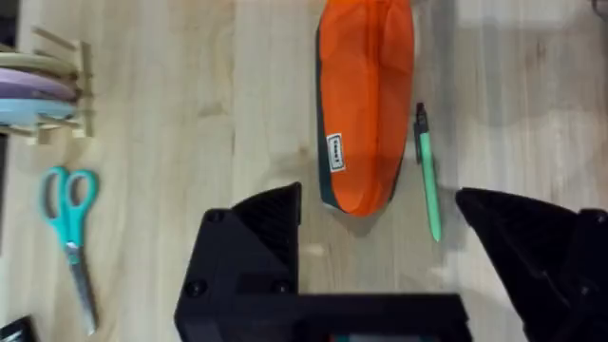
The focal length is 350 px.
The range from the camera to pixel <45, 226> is 17.4 in.
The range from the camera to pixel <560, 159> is 13.9 in.
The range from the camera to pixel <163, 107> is 17.0 in.
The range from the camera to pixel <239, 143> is 16.2 in.
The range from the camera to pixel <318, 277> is 15.0 in.
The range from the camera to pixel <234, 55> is 16.7 in.
